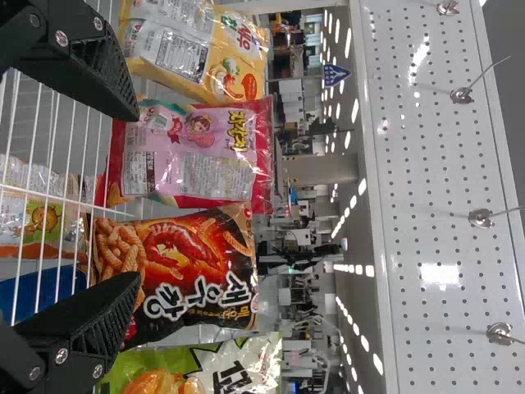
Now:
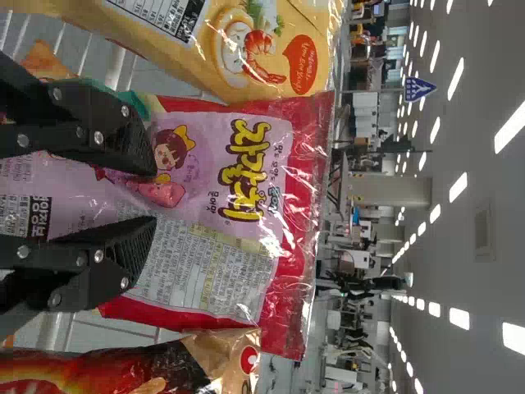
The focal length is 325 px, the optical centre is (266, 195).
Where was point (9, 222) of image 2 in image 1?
[138, 164]
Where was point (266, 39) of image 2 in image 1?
[232, 78]
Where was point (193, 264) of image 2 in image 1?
[219, 177]
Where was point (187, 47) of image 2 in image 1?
[198, 85]
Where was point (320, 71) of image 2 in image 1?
[258, 90]
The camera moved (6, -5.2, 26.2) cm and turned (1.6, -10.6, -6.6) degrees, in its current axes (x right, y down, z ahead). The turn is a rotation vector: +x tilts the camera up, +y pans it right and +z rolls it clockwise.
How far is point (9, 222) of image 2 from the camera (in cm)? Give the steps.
Same point in image 1: (138, 164)
Lens distortion: small
Corrected for the turn = (138, 164) rotated by (-1.6, 10.6, 6.6) degrees = (207, 164)
Disparity in x = 207 - 9 = 198 px
Pixels from centre = 207 - 266 = -59 px
Depth = (focal length * move right - pixels from centre * move ahead) / disparity = (325 * 6 - (-59) * 26.2) / 198 = (1950 - (-1545.8)) / 198 = 3495.8 / 198 = 17.7 cm
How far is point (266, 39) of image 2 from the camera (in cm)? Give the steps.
Same point in image 1: (232, 78)
Lens distortion: small
Corrected for the turn = (232, 78) rotated by (-1.6, 10.6, 6.6) degrees = (305, 88)
Disparity in y = 88 - 39 = 49 px
Pixels from centre = 88 - 195 = -107 px
Depth = (focal length * move down - pixels from centre * move ahead) / disparity = (325 * (-5.2) - (-107) * 26.2) / 49 = (-1690 - (-2803.4)) / 49 = 1113.4 / 49 = 22.7 cm
